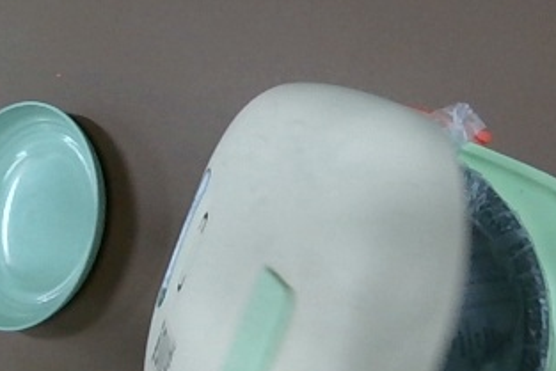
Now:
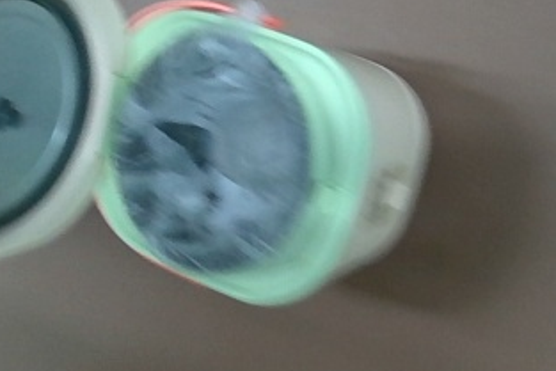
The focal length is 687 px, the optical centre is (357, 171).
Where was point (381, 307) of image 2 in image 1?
out of view
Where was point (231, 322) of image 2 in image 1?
out of view
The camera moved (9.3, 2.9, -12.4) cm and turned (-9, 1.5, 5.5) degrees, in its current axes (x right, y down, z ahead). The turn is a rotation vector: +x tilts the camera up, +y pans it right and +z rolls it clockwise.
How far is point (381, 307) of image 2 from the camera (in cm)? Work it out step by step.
Same point in image 1: out of view, so can't triangulate
Depth by eye ≈ 55.2 cm
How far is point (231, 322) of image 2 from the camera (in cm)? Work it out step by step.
Same point in image 1: out of view, so can't triangulate
Depth by eye ≈ 61.1 cm
